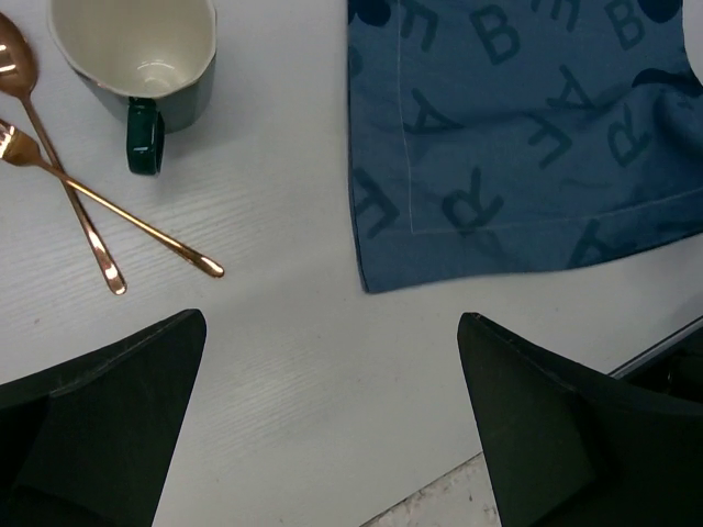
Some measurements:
**I need the green cup at (143,54) at the copper spoon at (18,65). Do I move it left or right in the picture? Answer in JSON.**
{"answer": "left"}

**After a forward step of 38 centimetres, would the gripper's fingertips sit beyond the green cup at (143,54)? Answer in JSON.**
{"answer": true}

**Suppose the gripper extends 9.5 centimetres forward. Do the fingertips end up short of the point level with the copper spoon at (18,65)? Answer in JSON.**
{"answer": true}

